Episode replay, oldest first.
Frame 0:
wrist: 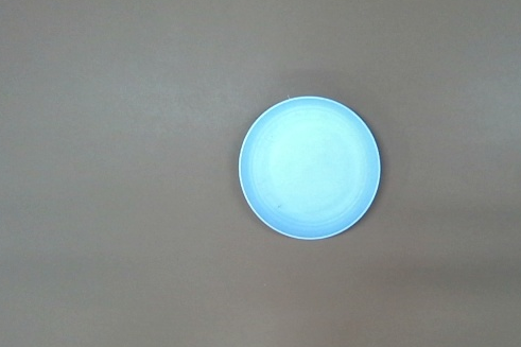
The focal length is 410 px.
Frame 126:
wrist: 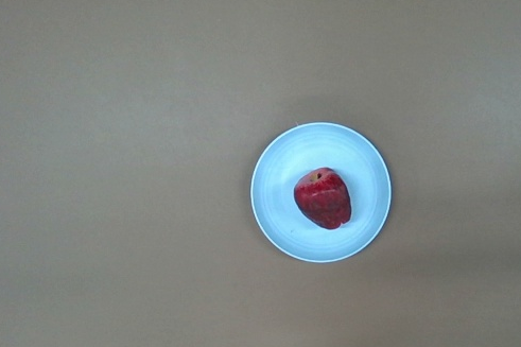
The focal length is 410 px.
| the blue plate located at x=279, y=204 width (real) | 0.200 m |
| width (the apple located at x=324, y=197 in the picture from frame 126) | 0.065 m |
